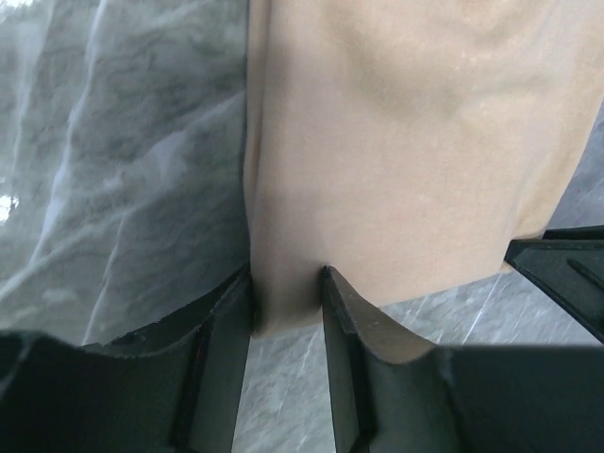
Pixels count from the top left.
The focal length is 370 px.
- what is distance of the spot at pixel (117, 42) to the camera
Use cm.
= 10.1
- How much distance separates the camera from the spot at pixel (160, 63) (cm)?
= 10.9
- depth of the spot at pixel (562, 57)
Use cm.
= 19.1
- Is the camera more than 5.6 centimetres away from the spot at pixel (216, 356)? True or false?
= True.
